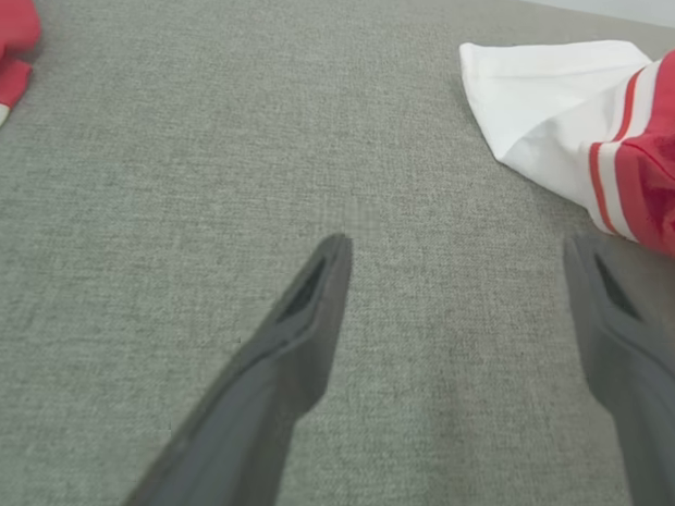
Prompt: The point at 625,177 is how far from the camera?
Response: Roughly 0.168 meters from the viewpoint.

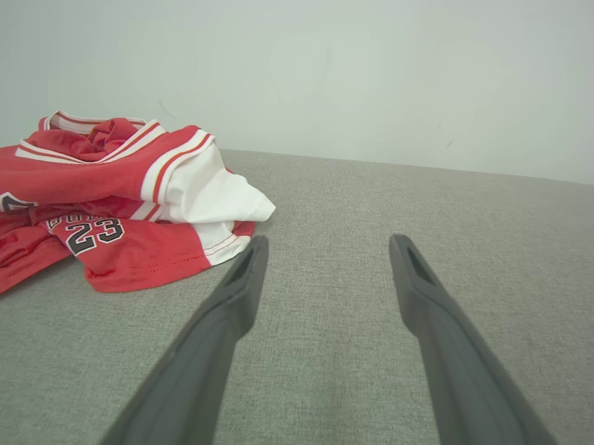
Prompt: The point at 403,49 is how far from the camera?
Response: Roughly 0.543 meters from the viewpoint.

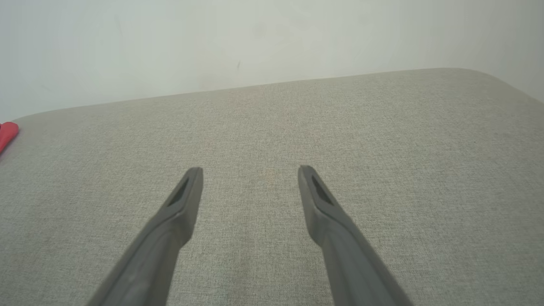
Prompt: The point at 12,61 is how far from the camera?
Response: Roughly 0.617 meters from the viewpoint.

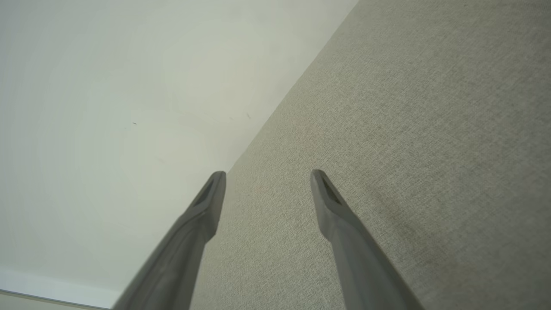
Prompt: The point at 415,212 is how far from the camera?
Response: Roughly 0.136 meters from the viewpoint.

